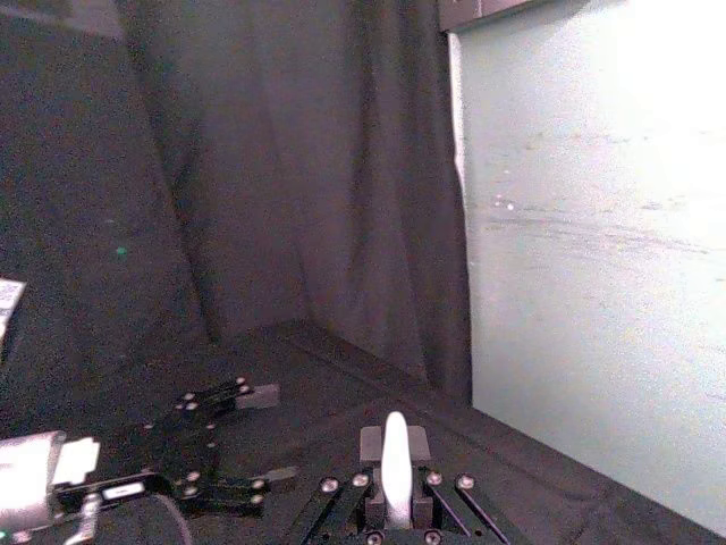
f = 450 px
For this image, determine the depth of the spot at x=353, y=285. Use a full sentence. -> The z-distance from the camera to the spot at x=353, y=285 is 33.9 inches.
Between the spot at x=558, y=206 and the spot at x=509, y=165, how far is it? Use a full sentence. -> The distance from the spot at x=509, y=165 to the spot at x=558, y=206 is 4.3 inches.
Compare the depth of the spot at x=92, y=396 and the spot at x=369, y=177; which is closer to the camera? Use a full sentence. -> When the spot at x=92, y=396 and the spot at x=369, y=177 are compared by distance to the camera, the closer is the spot at x=92, y=396.
